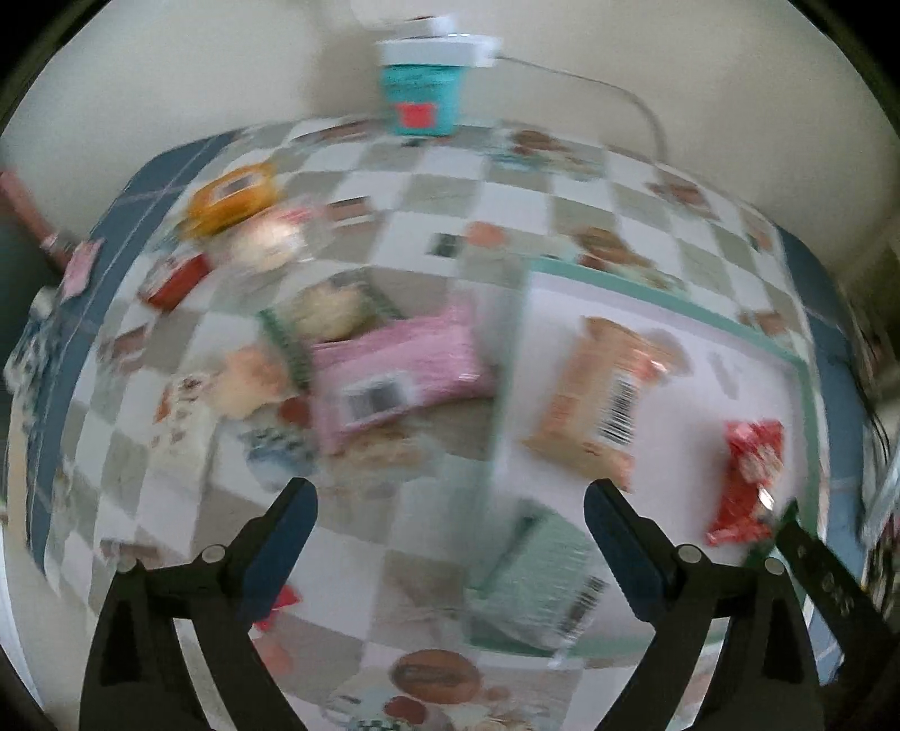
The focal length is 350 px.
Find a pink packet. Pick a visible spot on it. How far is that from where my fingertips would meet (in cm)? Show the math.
Where the fingertips would meet: pixel (448, 476), depth ≈ 13.1 cm
Pink packet: pixel (404, 366), depth ≈ 17.8 cm
Forward = object depth - fingertip depth = 17.8 - 13.1 = 4.7 cm
Right of the fingertips ≈ -2.3 cm
Down from the fingertips ≈ -4.5 cm
Straight-line distance = √(forward² + right² + down²) = √(4.7² + (-2.3)² + (-4.5)²) = 6.9 cm
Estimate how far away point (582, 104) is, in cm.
29.0
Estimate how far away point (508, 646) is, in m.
0.135
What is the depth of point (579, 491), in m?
0.188
